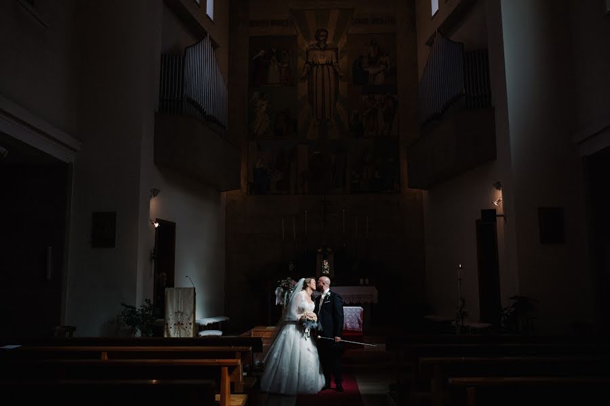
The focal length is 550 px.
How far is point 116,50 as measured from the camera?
33.8ft

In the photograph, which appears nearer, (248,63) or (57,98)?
(57,98)

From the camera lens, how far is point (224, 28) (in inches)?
595

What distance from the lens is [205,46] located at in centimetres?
1225

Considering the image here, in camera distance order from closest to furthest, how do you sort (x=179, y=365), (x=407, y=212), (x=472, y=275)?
1. (x=179, y=365)
2. (x=472, y=275)
3. (x=407, y=212)

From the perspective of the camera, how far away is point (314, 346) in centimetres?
755

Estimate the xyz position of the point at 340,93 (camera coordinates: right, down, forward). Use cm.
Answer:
(98, -304, 1523)

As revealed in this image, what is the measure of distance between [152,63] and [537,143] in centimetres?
719

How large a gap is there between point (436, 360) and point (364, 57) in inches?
465

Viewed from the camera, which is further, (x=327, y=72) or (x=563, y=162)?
(x=327, y=72)

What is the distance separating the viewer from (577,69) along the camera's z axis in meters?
9.80

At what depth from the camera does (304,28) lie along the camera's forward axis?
1553 cm

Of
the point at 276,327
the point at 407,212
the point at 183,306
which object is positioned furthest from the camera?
the point at 407,212

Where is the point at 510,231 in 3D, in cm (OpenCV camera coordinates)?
(353, 49, 945)

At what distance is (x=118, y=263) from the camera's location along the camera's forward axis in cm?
973

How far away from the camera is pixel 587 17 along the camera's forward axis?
952 cm

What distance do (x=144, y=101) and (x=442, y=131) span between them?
19.1 feet

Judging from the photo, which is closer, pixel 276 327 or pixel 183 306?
pixel 276 327

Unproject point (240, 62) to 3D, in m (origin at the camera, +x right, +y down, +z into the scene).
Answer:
(-1.79, -3.92, 15.37)

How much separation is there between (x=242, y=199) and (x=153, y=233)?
15.2ft

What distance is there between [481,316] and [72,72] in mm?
9033

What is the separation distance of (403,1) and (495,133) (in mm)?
7003

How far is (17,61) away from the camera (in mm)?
8344
